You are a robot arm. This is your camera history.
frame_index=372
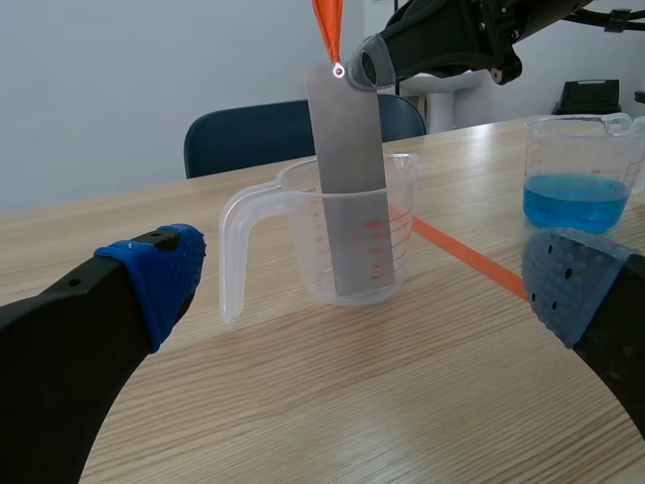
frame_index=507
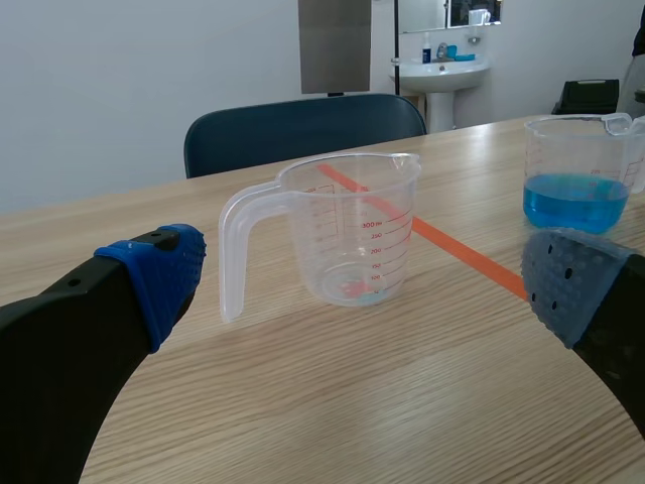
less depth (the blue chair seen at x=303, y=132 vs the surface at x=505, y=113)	The blue chair seen at x=303, y=132
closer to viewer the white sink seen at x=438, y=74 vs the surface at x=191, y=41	The surface at x=191, y=41
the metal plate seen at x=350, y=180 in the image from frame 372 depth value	24.5 centimeters
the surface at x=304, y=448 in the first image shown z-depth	17.7 centimeters
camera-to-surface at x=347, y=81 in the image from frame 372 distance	22.9 centimeters
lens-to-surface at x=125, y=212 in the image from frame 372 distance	48.9 centimeters
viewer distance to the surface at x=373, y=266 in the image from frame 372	24.7 centimeters
